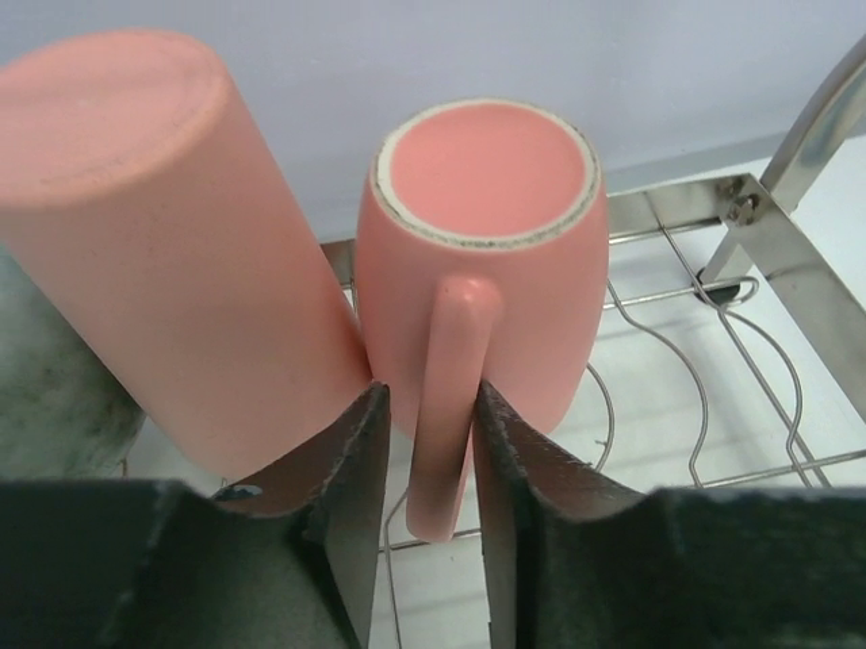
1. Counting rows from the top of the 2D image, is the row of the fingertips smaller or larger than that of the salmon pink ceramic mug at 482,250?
Larger.
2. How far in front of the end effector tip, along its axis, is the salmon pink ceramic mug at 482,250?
1.0 centimetres.
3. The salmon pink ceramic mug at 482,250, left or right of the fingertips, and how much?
Right 1.1 centimetres.
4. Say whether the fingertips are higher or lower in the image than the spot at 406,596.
Higher.
